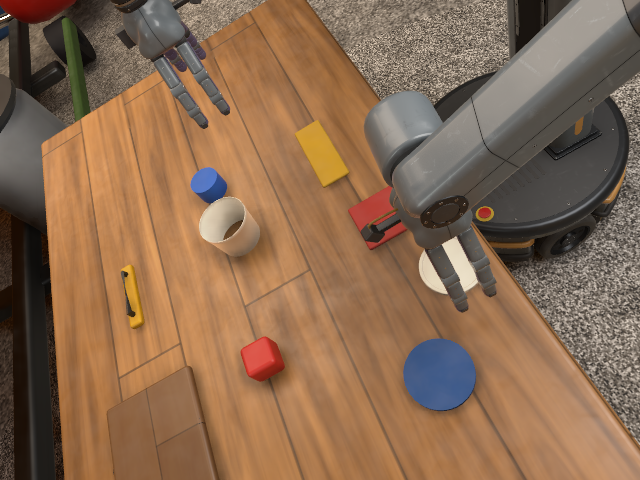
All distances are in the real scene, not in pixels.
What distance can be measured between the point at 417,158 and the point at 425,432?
0.42 metres

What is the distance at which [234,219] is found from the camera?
999 millimetres

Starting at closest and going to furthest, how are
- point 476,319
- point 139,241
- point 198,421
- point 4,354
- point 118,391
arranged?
1. point 476,319
2. point 198,421
3. point 118,391
4. point 139,241
5. point 4,354

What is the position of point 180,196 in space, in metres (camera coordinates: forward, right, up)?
(1.100, -0.311, 0.097)

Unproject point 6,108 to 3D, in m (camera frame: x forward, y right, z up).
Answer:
(1.730, -1.098, 0.461)

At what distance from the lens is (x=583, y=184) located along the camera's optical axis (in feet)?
4.25

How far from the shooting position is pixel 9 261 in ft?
7.95

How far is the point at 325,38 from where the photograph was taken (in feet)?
3.85

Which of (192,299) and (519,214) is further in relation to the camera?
(519,214)

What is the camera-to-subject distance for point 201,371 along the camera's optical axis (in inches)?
34.41

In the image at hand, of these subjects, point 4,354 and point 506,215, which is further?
point 4,354

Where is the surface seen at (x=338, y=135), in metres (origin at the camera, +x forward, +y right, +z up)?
(1.016, 0.038, 0.215)

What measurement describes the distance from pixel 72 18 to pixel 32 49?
349mm

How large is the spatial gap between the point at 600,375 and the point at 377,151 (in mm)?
1152

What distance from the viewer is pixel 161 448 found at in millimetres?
813

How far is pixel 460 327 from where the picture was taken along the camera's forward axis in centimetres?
74.9

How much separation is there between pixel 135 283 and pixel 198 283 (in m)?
0.15

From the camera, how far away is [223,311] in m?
0.92

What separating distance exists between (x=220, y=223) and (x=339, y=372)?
1.283 feet

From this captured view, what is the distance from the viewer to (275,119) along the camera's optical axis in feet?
3.63

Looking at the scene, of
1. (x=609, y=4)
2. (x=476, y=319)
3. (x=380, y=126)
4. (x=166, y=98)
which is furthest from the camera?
(x=166, y=98)

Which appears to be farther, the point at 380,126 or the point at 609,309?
the point at 609,309

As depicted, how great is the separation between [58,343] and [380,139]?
864 mm
